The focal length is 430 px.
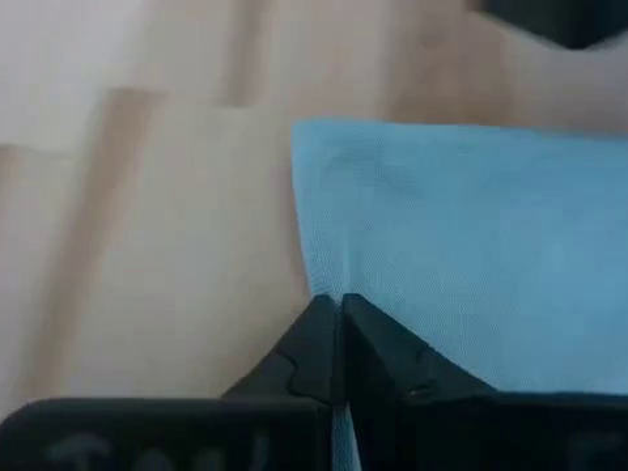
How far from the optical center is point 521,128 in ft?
0.476

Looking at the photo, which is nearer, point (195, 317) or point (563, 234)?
point (195, 317)

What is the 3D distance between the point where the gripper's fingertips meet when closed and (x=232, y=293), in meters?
0.027

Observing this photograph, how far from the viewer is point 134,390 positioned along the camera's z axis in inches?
3.91

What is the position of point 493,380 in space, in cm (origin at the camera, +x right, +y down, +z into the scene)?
(4.7, 3.8, 11.4)

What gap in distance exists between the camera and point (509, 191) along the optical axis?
0.438ft

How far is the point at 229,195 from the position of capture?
4.74 inches

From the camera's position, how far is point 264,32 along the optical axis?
0.143 meters

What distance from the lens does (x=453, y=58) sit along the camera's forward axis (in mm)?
152

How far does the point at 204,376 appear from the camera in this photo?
0.338ft

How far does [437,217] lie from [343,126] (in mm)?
40

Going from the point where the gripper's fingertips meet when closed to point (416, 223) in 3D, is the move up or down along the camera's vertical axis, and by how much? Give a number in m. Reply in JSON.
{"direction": "up", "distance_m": 0.023}

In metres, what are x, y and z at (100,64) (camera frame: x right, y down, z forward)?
(-0.067, -0.053, 0.129)

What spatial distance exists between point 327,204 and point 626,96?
0.397 feet

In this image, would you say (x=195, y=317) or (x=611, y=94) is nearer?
(x=195, y=317)

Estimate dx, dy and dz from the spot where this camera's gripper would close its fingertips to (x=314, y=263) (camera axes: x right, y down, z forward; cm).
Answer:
(-0.5, -1.1, 0.8)

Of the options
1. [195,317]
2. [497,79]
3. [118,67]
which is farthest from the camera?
[497,79]

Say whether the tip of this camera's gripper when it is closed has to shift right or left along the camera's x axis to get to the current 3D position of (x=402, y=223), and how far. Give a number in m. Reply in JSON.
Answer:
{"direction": "right", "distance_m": 0.021}

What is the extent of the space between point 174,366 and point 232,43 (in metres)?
0.103

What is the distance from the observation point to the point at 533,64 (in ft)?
0.514

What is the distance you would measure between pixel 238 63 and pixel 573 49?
0.093 m

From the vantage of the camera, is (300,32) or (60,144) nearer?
(60,144)

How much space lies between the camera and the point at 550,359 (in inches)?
4.67

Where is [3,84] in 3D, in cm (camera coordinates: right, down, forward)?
(-9.3, -4.5, 12.1)

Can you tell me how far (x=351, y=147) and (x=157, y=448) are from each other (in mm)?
109

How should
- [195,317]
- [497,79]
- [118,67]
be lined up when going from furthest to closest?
[497,79]
[118,67]
[195,317]

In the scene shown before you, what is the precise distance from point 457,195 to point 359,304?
2.13 inches
